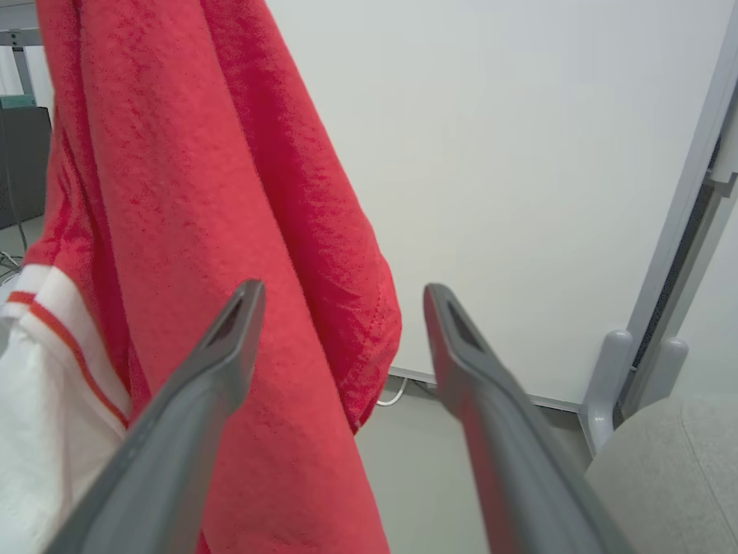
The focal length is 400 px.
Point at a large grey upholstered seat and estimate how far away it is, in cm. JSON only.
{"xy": [733, 476], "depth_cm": 27.9}
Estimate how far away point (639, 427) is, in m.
0.383
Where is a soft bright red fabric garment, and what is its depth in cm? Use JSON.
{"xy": [203, 200], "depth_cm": 11.5}
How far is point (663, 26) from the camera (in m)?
0.464
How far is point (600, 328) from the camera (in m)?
0.642
